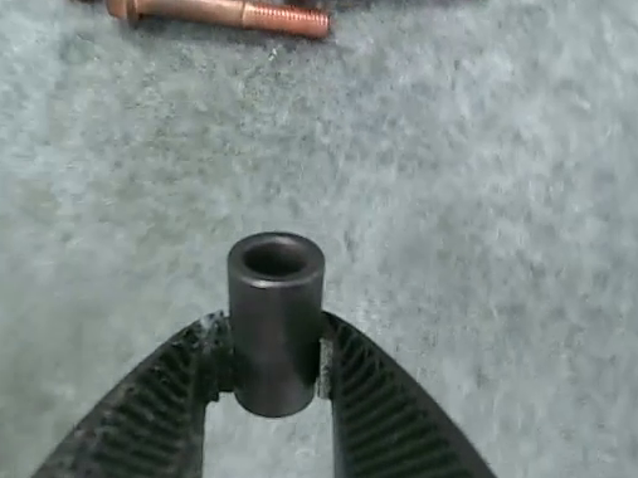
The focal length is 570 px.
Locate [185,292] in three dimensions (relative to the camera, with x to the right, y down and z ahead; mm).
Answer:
(-48, 19, 206)

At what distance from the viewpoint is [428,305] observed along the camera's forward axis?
21.3 centimetres

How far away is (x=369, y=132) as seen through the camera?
209 mm

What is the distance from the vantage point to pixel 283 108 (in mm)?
207

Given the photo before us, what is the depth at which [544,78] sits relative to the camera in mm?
213

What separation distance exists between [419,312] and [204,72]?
11.7 cm

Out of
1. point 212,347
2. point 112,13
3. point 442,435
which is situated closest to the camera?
point 442,435

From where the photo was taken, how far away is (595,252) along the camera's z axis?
21.7 centimetres

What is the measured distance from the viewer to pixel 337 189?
8.22 inches

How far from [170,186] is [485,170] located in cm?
11.5

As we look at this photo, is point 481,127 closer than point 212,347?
No

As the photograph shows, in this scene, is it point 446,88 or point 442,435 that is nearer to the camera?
point 442,435

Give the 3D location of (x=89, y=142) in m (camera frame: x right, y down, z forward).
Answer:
(-0.081, -0.034, 0.202)

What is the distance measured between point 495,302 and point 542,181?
1.89 inches

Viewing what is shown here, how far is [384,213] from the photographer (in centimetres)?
21.0

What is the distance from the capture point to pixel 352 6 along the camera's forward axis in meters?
0.21

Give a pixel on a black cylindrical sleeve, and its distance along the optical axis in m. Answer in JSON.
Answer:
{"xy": [274, 323], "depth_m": 0.114}

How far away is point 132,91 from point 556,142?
15.5cm
